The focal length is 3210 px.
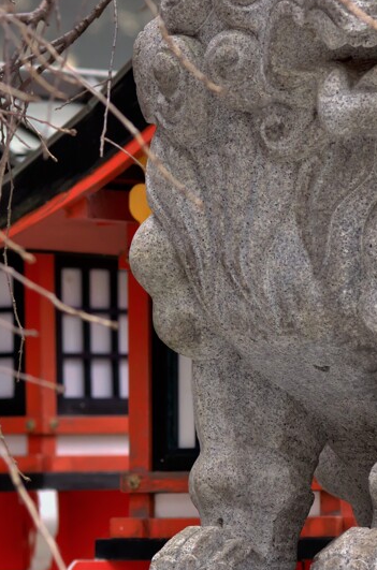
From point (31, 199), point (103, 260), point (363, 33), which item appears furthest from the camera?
point (103, 260)

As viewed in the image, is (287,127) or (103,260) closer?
(287,127)

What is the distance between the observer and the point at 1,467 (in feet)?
36.5

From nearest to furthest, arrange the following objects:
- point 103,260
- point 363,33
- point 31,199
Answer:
point 363,33 < point 31,199 < point 103,260

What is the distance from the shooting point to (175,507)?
10.2 metres

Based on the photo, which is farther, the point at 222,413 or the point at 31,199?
the point at 31,199

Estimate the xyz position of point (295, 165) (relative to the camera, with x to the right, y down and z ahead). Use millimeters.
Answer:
(181, -201, 5423)

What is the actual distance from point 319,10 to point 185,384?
17.5 feet

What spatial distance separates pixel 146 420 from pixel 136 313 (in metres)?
0.37

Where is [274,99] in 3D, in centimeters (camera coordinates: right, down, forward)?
(14, -31, 538)

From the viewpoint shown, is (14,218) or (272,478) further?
(14,218)

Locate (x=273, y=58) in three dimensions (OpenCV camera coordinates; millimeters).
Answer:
(140, -374, 5298)

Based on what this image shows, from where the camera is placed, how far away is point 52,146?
30.8 ft

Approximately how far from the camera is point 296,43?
5.24 metres

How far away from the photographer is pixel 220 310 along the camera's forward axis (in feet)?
18.4

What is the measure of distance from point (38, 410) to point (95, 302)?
2.12 ft

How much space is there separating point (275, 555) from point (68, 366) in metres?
5.64

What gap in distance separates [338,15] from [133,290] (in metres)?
5.35

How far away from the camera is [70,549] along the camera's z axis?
1160 cm

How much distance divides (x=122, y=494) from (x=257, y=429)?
5.81 metres

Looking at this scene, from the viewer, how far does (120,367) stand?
1186 cm

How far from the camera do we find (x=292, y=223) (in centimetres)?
542

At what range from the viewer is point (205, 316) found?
224 inches
